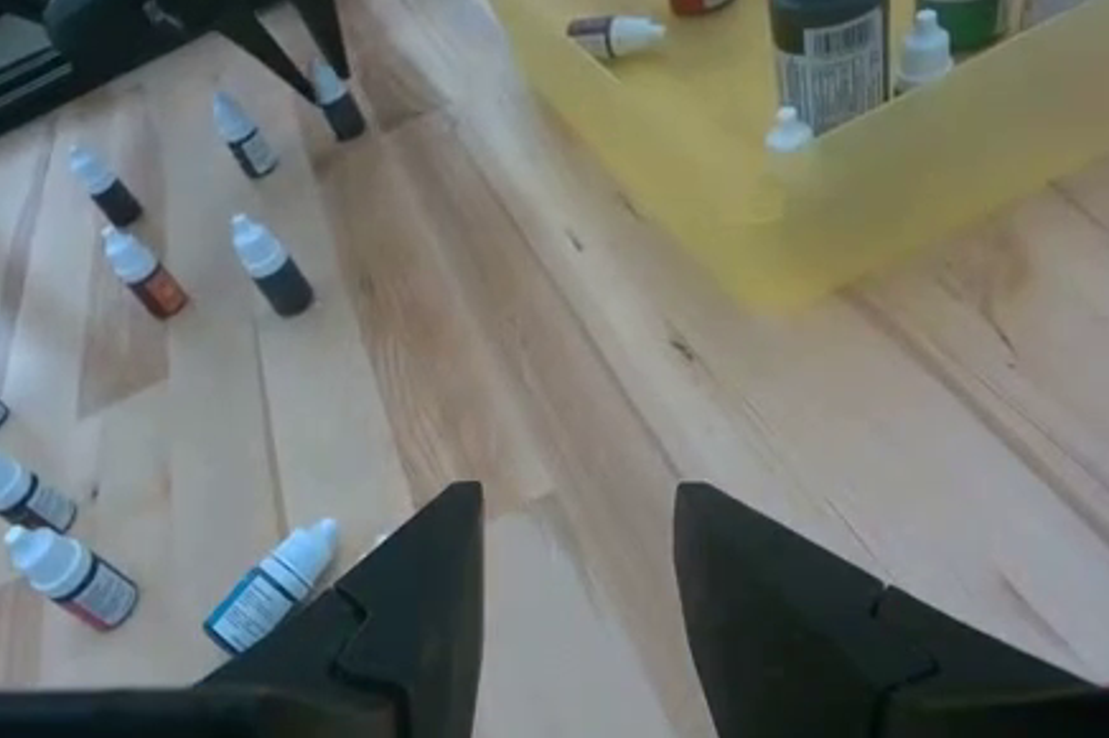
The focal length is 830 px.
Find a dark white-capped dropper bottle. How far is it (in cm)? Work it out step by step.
Position in the image: (263, 255)
Endpoints: (236, 214), (301, 311)
Span in pixels = sqrt((301 - 236)^2 + (311 - 214)^2) = 117 px
True span ≈ 4.9 cm
Depth = focal length * true span / span in pixels = 830 * 4.9 / 117 = 34.8 cm
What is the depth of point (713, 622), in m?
0.089
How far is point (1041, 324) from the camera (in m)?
0.237
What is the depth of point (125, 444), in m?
0.338
